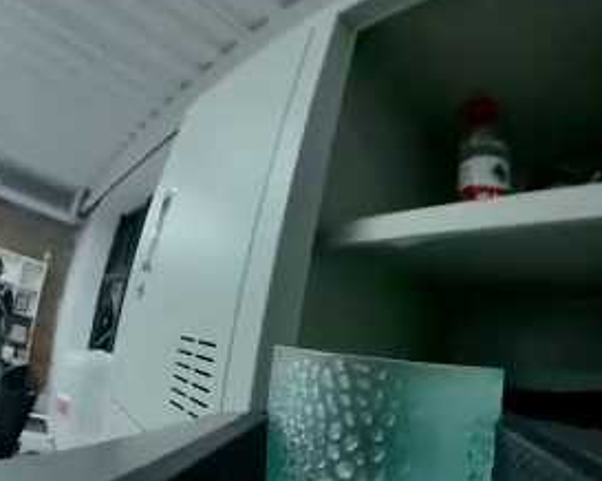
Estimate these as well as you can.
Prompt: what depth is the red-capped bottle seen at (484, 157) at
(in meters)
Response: 0.330 meters

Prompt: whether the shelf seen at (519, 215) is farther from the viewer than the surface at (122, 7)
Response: nope

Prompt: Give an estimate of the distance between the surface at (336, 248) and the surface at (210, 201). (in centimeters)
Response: 14.1 centimeters

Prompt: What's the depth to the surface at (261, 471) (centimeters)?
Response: 8.2 centimeters

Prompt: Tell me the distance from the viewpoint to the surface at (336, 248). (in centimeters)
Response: 26.4 centimeters

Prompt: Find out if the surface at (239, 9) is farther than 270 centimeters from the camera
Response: nope

